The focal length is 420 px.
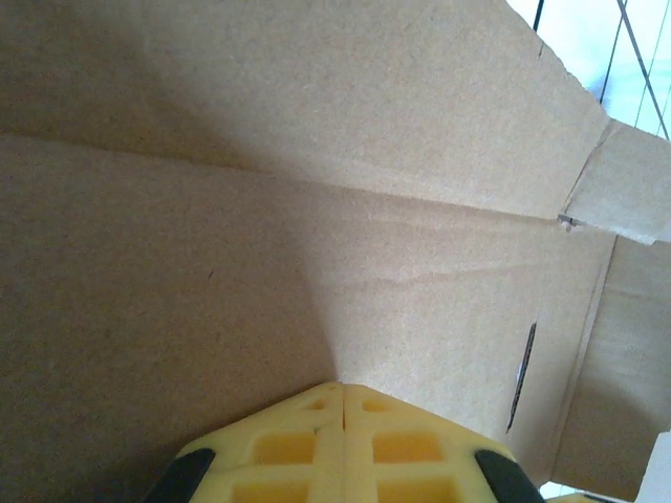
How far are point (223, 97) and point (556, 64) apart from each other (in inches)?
5.30

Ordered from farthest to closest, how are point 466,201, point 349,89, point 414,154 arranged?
point 466,201 → point 414,154 → point 349,89

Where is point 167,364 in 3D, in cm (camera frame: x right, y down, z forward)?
(-2.7, 1.8, 6.6)

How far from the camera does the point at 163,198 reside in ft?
0.197

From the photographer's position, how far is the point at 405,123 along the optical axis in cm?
9.7

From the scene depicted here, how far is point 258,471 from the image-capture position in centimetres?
5.9

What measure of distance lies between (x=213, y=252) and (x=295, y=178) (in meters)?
0.021

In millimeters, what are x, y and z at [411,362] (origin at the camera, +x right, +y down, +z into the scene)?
(23, 32, 124)

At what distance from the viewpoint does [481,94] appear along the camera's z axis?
117 mm

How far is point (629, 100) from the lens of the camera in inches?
9.93

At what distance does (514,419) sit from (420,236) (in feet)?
0.535

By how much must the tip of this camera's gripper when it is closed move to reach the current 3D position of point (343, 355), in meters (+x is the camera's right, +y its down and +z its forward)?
(0.001, -0.010, 0.005)

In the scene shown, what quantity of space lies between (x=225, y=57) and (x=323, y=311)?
0.173 ft

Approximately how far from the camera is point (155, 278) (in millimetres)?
62

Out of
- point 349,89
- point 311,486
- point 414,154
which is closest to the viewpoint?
point 311,486

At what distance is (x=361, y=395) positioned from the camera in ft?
0.274

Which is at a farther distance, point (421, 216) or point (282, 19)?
point (421, 216)

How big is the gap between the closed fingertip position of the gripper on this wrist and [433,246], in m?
0.052

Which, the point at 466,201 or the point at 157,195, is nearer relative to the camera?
the point at 157,195

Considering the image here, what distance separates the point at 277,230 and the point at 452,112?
0.206 ft

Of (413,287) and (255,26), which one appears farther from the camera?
(413,287)

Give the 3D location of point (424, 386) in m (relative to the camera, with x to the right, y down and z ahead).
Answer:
(0.029, 0.043, 0.133)

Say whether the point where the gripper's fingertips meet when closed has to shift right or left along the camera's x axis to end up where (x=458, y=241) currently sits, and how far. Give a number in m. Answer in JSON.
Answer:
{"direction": "right", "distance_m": 0.037}

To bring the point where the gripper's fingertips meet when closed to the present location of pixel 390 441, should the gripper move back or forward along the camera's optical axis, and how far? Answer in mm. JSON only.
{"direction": "back", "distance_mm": 22}

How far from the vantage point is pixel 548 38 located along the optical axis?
145mm

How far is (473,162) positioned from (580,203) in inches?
4.19

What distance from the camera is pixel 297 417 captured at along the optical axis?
0.074 metres
